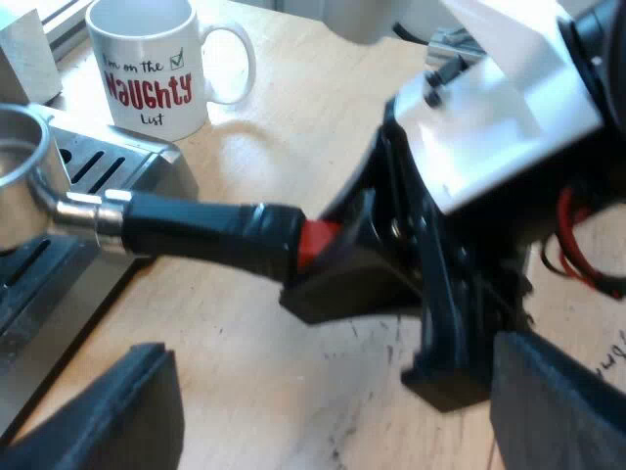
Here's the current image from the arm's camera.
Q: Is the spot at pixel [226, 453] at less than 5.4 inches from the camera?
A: No
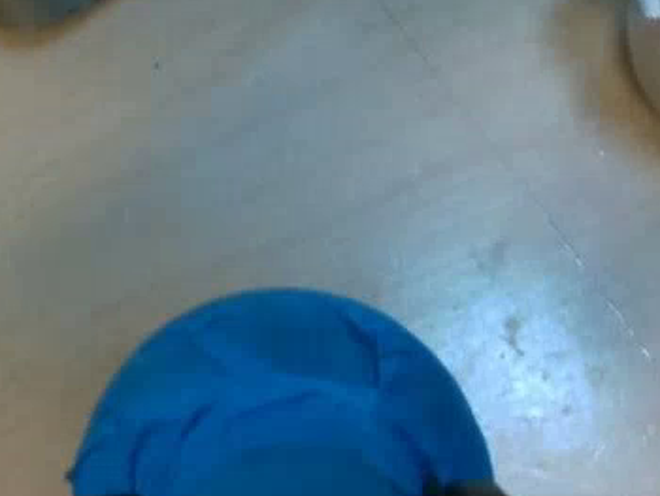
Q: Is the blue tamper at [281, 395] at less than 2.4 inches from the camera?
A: No
